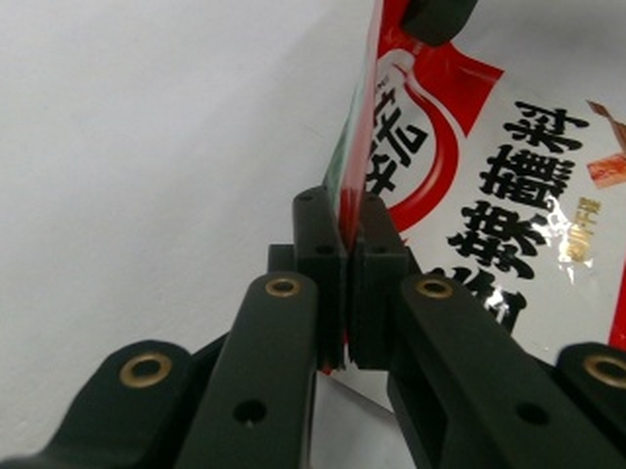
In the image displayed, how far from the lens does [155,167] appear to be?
0.151 meters

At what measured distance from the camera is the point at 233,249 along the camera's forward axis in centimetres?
13.6

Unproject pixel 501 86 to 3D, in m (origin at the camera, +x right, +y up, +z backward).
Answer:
(0.077, 0.061, -0.175)

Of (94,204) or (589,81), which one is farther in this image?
(589,81)

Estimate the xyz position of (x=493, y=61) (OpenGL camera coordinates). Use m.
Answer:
(0.083, 0.079, -0.195)

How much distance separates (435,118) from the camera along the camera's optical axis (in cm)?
16.3

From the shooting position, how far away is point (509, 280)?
12.4 cm

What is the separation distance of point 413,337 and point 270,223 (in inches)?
3.19

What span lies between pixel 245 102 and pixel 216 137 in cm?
2.2

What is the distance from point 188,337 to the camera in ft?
0.394

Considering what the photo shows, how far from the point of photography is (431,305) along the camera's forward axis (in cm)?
7.2

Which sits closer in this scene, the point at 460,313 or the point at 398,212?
the point at 460,313

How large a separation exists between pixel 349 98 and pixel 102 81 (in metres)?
0.102

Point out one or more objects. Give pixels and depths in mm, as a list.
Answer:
- packet (525,184): 144 mm

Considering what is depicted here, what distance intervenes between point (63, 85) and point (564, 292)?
19.6 centimetres

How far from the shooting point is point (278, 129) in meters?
0.165

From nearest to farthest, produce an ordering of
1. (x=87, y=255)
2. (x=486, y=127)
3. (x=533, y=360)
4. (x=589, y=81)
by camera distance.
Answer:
(x=533, y=360) < (x=87, y=255) < (x=486, y=127) < (x=589, y=81)

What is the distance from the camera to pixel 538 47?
0.203 meters
